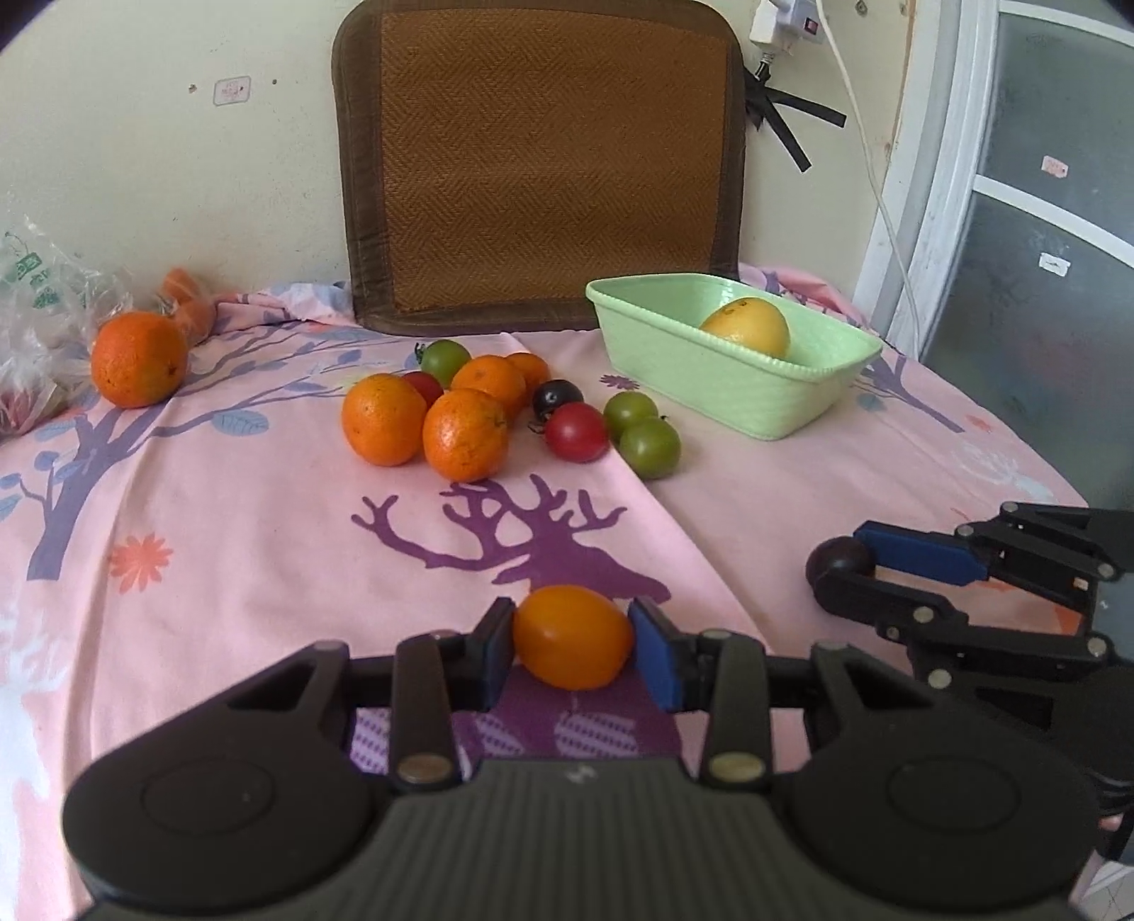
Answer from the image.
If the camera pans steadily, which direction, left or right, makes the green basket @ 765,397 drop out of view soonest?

left

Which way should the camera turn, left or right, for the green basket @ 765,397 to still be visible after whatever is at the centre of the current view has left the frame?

right

